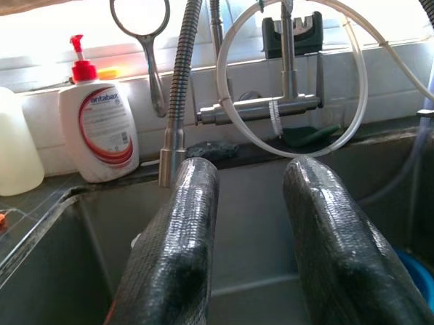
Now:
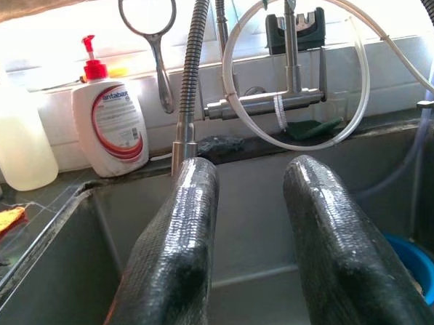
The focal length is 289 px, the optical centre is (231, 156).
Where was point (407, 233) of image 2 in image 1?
[404, 243]
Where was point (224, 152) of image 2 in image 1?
[217, 158]
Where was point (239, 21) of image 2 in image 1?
[234, 24]
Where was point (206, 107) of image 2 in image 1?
[199, 111]
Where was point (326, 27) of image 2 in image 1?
[323, 31]
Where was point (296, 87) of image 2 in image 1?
[293, 93]
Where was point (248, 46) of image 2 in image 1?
[244, 50]
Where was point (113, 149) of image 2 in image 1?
[101, 154]
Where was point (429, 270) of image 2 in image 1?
[427, 284]
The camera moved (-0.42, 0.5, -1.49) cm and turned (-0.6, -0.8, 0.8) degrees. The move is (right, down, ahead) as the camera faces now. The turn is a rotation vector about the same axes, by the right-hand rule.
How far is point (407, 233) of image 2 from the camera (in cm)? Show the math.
Match in image 1: (404, 243)
Lens distortion: small
Without the rotation = (404, 243) rotated by (0.6, 0.8, -0.8) degrees = (410, 238)
Disparity in y = 238 - 233 = 5 px, too small to triangulate
Depth by eye ≈ 52.3 cm
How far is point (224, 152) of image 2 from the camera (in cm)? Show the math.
Match in image 1: (217, 158)
Lens distortion: small
Without the rotation = (217, 158) rotated by (0.6, 0.8, -0.8) degrees = (221, 155)
Disparity in x = 221 - 224 = -3 px, too small to triangulate
Depth by eye ≈ 43.6 cm
